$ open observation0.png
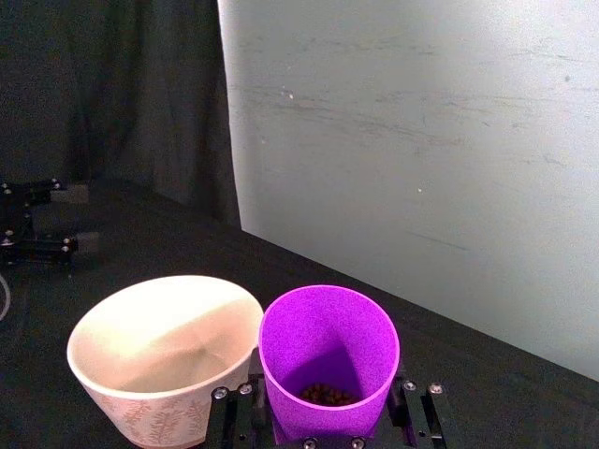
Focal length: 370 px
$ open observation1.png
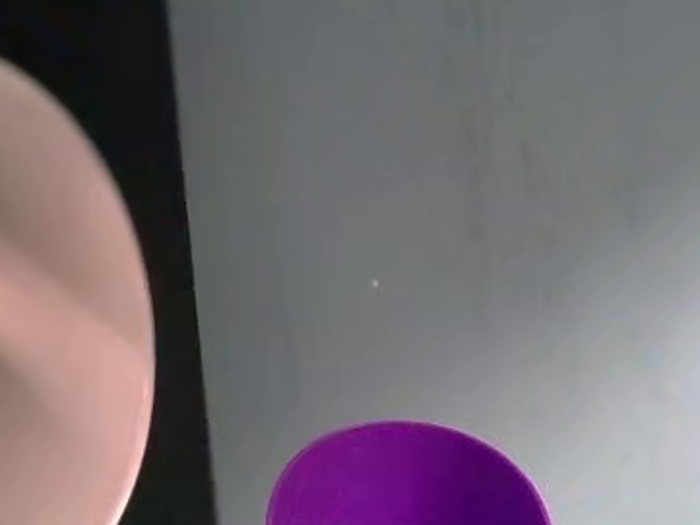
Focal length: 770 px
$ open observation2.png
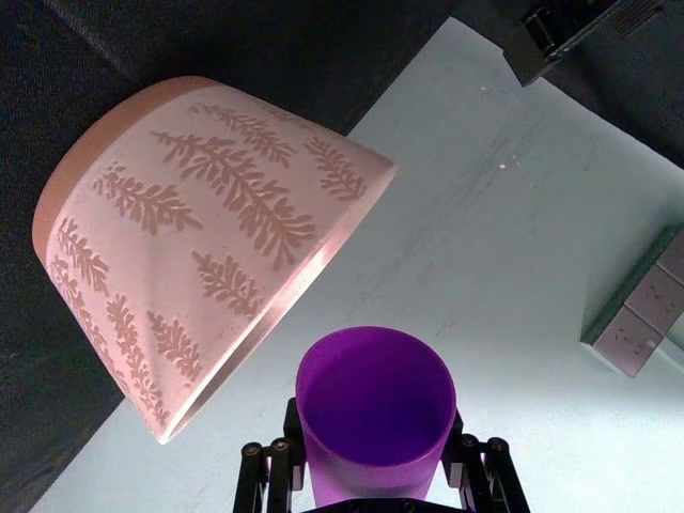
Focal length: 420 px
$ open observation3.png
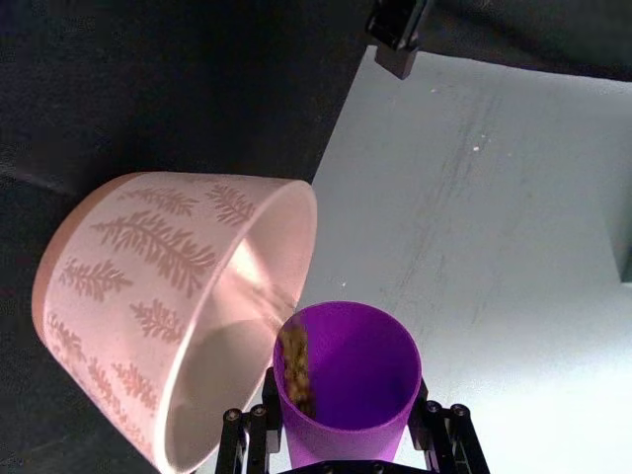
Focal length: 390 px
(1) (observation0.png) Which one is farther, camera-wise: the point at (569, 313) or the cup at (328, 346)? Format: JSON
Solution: {"estimate": "point at (569, 313)"}
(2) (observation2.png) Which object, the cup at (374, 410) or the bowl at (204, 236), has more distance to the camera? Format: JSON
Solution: {"estimate": "cup"}
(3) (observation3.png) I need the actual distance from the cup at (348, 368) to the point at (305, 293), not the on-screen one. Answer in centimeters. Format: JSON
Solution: {"estimate_cm": 57.5}
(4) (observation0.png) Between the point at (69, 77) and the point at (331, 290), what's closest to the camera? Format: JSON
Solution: {"estimate": "point at (331, 290)"}
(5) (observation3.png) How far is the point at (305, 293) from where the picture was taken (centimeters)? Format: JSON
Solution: {"estimate_cm": 73.7}
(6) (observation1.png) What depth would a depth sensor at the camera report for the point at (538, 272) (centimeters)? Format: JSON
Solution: {"estimate_cm": 69.1}
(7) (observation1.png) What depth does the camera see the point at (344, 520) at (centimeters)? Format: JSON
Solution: {"estimate_cm": 16.0}
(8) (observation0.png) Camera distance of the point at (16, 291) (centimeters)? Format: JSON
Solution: {"estimate_cm": 43.9}
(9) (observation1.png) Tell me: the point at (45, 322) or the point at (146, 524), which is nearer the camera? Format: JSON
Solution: {"estimate": "point at (45, 322)"}
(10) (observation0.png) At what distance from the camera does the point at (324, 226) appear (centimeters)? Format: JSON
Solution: {"estimate_cm": 87.6}
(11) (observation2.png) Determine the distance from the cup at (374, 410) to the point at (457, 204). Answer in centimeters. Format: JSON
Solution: {"estimate_cm": 61.8}
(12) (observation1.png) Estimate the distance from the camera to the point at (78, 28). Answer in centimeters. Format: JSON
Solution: {"estimate_cm": 36.7}
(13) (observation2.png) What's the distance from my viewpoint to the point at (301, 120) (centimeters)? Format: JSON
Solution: {"estimate_cm": 14.7}
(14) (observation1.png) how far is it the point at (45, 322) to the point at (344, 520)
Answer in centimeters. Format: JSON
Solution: {"estimate_cm": 13.0}
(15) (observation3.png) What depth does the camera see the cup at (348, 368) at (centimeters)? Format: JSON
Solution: {"estimate_cm": 16.5}
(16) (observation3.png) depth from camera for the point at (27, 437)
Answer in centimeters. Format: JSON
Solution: {"estimate_cm": 18.1}
